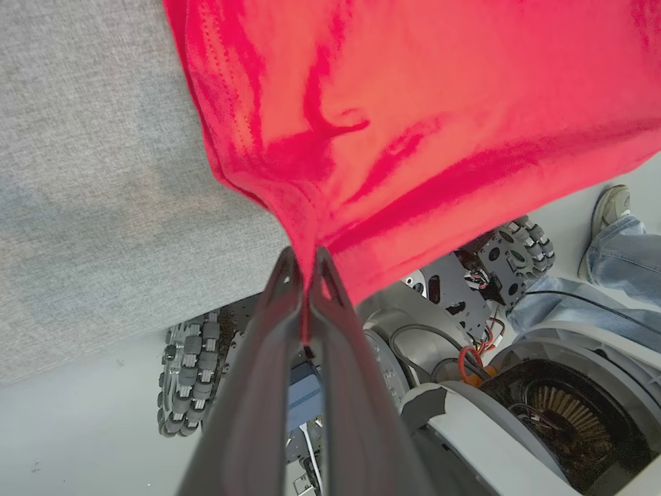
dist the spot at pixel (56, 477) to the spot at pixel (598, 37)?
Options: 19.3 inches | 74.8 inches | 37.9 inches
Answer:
37.9 inches
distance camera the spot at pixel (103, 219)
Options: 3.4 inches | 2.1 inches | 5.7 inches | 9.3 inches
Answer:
5.7 inches
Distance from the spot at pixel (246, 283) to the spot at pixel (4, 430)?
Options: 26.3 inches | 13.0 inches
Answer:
26.3 inches
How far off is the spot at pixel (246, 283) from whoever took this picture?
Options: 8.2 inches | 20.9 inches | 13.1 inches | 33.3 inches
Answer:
8.2 inches
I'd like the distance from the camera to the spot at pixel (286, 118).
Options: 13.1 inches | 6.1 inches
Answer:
6.1 inches
